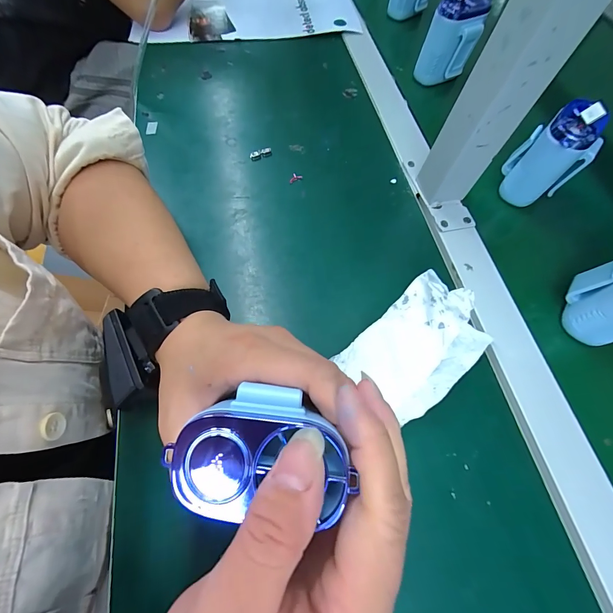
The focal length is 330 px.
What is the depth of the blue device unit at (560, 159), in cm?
30.9
